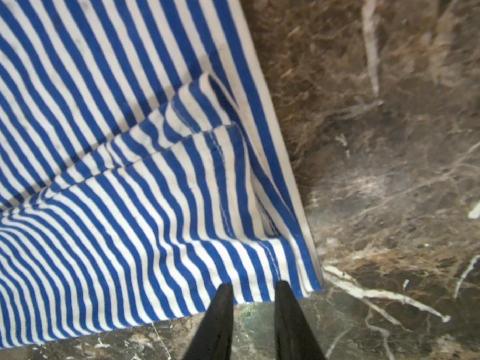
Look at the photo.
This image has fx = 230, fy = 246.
**Question:** Left/right offset of the striped cloth near (110, 191) with respect to the end effector?
A. right 7.2 centimeters
B. left 7.2 centimeters
**Answer:** B

**Question:** Up or down in the image to point at the striped cloth near (110, 191)?
A. down
B. up
**Answer:** B

